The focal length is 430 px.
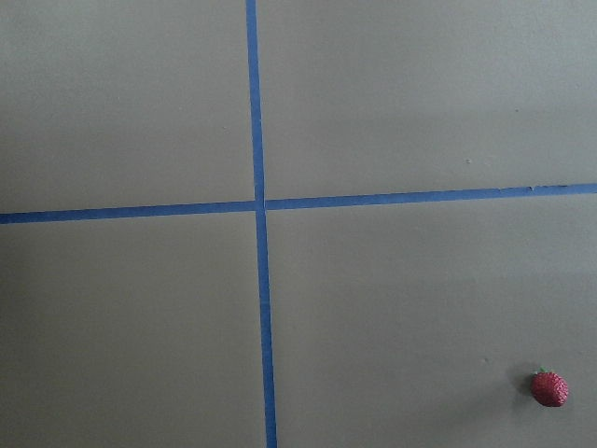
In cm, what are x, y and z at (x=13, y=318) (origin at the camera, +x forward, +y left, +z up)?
(41.0, 27.1, -8.8)

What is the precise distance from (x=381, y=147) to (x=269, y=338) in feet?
0.708

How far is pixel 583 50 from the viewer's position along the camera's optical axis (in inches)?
17.36

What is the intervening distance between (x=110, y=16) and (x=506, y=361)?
51.7 cm

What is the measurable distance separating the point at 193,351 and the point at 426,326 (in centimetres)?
22.3

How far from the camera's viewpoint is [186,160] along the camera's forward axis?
0.425 m

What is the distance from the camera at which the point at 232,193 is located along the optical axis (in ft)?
1.386

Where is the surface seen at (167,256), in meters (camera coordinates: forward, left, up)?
(0.417, 0.126, -0.028)

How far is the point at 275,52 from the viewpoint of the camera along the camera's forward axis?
43.5 cm

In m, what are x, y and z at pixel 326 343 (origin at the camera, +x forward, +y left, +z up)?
(0.413, -0.026, -0.112)

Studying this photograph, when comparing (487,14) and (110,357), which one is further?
(487,14)

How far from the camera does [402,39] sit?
0.438 meters

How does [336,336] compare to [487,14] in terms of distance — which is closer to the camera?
[336,336]

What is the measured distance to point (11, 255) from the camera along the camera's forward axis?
0.415m

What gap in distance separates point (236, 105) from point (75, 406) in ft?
1.064

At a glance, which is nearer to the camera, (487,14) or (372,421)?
(372,421)

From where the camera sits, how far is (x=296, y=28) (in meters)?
0.437

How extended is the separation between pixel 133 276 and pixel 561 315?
0.412m

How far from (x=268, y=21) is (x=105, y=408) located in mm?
407

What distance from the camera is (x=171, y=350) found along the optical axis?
1.345 ft

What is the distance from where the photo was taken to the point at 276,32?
43.7cm
